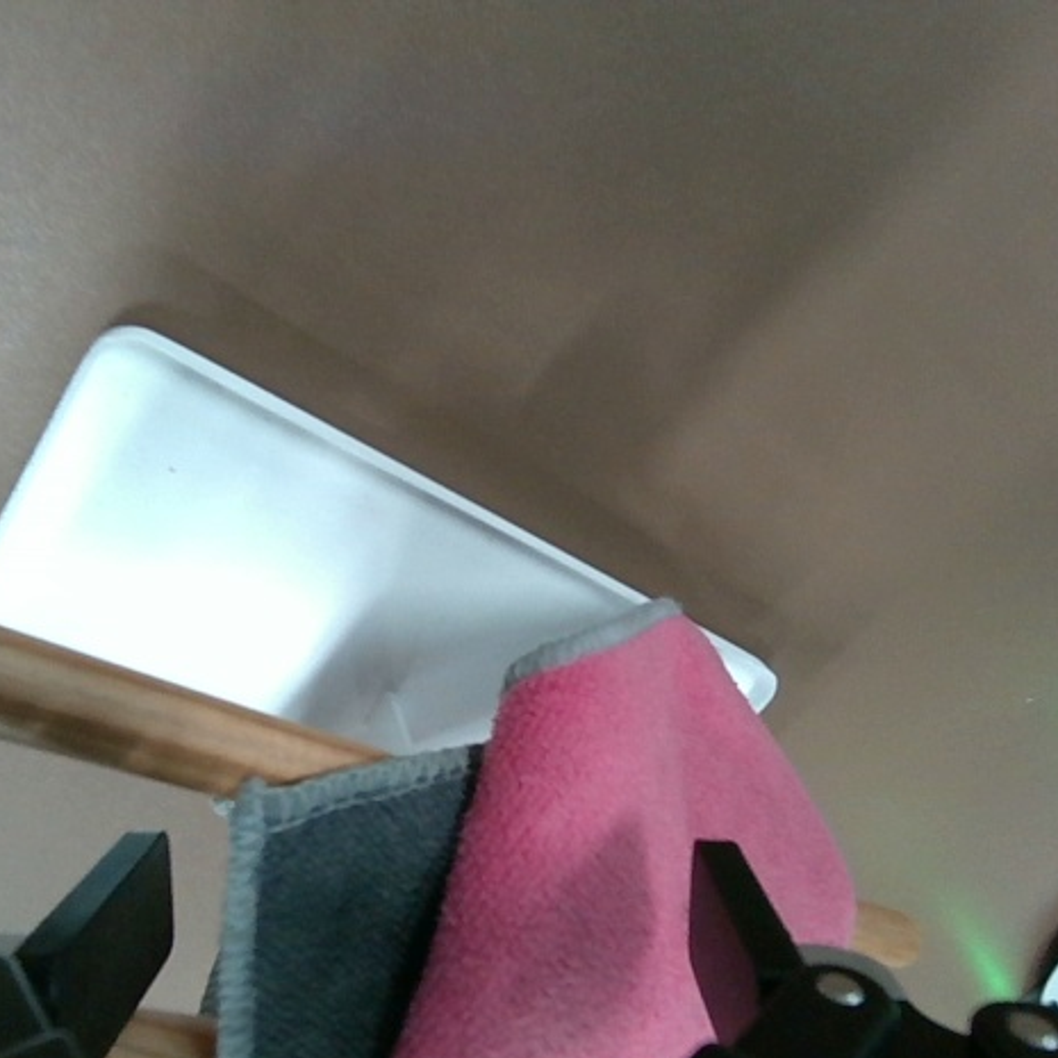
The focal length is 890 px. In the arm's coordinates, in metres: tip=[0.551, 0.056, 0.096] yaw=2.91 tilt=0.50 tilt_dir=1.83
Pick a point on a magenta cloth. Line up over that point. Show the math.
Magenta cloth: pixel (631, 751)
Going straight down, the gripper lands at: (434, 889)
Offset right in the picture ≈ 0.039 m
Offset up in the picture ≈ 0.021 m
Picture right, in the arm's axes = (cos(yaw), sin(yaw)) = (cos(2.91), sin(2.91)) = (-0.973, 0.230)
Picture up, in the arm's axes = (-sin(yaw), cos(yaw)) = (-0.230, -0.973)
Move = offset right × picture right + offset up × picture up = 0.039 × (-0.973, 0.230) + 0.021 × (-0.230, -0.973) = (-0.043, -0.011) m
New position = tip + move = (0.551, 0.056) + (-0.043, -0.011) = (0.508, 0.045) m
Distance to move = √((-0.043)² + (-0.011)²) = 0.044 m
Lined up already (within 0.02 m)? 0.044 ≥ 0.02, so no
